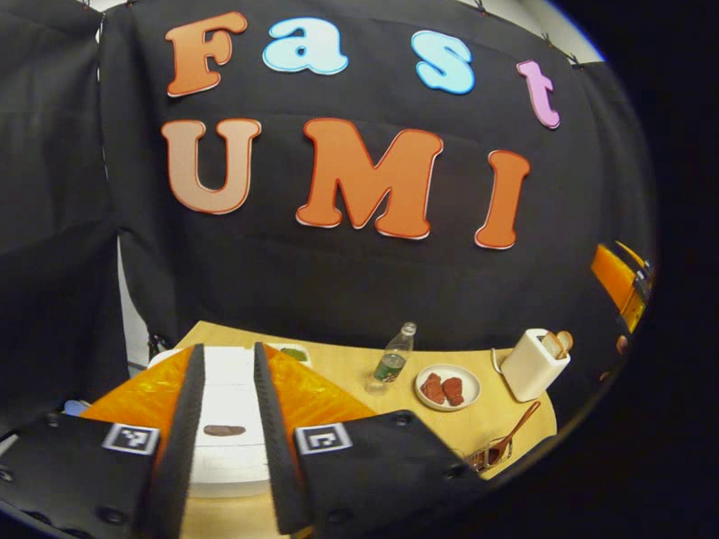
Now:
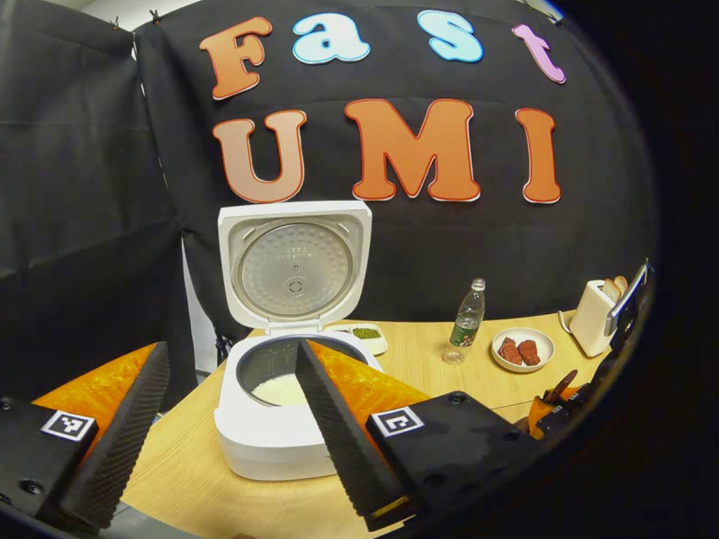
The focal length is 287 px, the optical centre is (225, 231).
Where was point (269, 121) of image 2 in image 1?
[222, 127]
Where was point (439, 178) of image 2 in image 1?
[390, 212]
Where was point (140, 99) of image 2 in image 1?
[93, 85]
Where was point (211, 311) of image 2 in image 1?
[143, 310]
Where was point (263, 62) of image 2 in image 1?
[228, 62]
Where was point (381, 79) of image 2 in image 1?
[351, 98]
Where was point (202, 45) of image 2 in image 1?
[169, 35]
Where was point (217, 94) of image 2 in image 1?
[172, 90]
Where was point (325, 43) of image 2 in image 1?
[300, 51]
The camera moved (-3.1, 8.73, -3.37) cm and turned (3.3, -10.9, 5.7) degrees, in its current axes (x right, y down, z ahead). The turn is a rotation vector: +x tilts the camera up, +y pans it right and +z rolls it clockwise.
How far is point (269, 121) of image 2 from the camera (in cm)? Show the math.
Same point in image 1: (222, 127)
Lens distortion: too large to triangulate
Depth by eye ≈ 84.0 cm
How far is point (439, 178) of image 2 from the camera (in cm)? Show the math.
Same point in image 1: (390, 212)
Lens distortion: too large to triangulate
Depth by eye ≈ 57.5 cm
